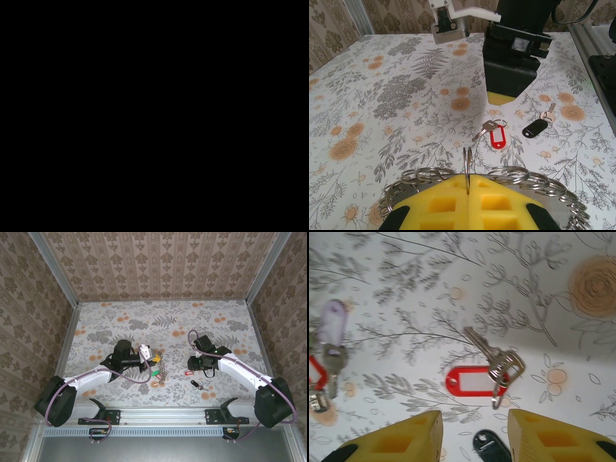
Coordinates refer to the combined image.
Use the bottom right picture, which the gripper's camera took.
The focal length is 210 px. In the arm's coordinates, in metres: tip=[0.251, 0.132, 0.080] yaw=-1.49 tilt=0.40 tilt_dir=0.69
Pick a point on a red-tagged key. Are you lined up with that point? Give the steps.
Red-tagged key: at (473, 382)
Spot straight below the gripper: (495, 376)
Error right in the picture ≈ -0.017 m
Error up in the picture ≈ -0.007 m
Picture right, in the arm's axes = (cos(yaw), sin(yaw)) = (cos(-1.49), sin(-1.49)) = (0.081, -0.997)
Picture up, in the arm's axes = (-sin(yaw), cos(yaw)) = (0.997, 0.081)
Move = error right × picture right + error up × picture up = -0.017 × (0.081, -0.997) + (-0.007) × (0.997, 0.081) = (-0.008, 0.016) m
Target = tip + move = (0.251, 0.132) + (-0.008, 0.016) = (0.243, 0.148) m
Distance to move = √((-0.008)² + 0.016²) = 0.018 m
Lined up (within 0.02 m)? 0.018 < 0.02, so yes
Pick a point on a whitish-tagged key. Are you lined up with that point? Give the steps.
Whitish-tagged key: at (331, 325)
Spot straight below the gripper: (495, 376)
Error right in the picture ≈ -0.145 m
Error up in the picture ≈ 0.039 m
Picture right, in the arm's axes = (cos(yaw), sin(yaw)) = (cos(-1.49), sin(-1.49)) = (0.081, -0.997)
Picture up, in the arm's axes = (-sin(yaw), cos(yaw)) = (0.997, 0.081)
Move = error right × picture right + error up × picture up = -0.145 × (0.081, -0.997) + 0.039 × (0.997, 0.081) = (0.027, 0.148) m
Target = tip + move = (0.251, 0.132) + (0.027, 0.148) = (0.278, 0.280) m
Distance to move = √(0.027² + 0.148²) = 0.150 m
Lined up (within 0.02 m)? 0.150 ≥ 0.02, so no
